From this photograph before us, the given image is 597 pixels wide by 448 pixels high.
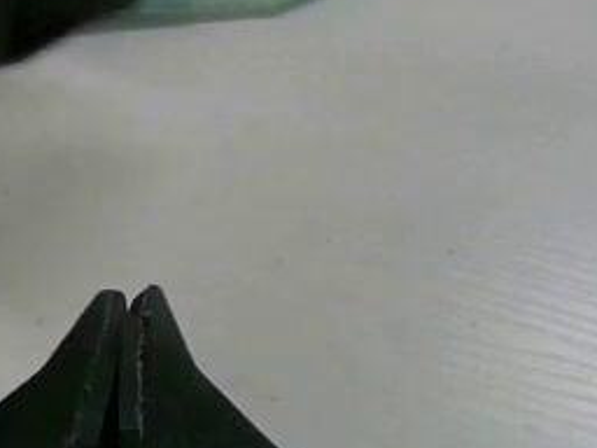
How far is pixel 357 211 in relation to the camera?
14.05 inches

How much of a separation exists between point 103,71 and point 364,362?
177 mm

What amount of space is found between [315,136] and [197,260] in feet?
0.23

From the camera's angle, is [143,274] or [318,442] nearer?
[318,442]

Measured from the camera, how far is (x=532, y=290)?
0.33 meters

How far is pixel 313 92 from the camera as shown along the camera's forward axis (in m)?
0.38

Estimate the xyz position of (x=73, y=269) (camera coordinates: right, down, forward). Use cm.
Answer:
(-9.1, 1.9, 36.7)

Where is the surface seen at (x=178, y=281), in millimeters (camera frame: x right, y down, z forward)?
(-47, 22, 356)

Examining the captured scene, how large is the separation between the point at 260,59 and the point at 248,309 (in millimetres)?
111

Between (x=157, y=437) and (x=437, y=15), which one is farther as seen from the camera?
(x=437, y=15)

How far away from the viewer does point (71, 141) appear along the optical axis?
1.293 ft

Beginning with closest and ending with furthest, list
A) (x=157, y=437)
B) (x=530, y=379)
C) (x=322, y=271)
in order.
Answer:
(x=157, y=437) < (x=530, y=379) < (x=322, y=271)

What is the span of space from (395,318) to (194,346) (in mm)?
74

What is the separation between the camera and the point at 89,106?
15.75 inches

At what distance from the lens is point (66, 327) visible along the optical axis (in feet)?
1.19

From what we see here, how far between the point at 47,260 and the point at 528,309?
0.608 feet

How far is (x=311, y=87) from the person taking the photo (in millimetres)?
382

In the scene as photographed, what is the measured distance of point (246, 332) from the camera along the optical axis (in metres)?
0.34

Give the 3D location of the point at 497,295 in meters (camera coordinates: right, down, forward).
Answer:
(0.068, 0.024, 0.333)

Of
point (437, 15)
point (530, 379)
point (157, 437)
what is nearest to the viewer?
point (157, 437)

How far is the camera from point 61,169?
15.28 inches

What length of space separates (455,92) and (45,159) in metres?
0.17
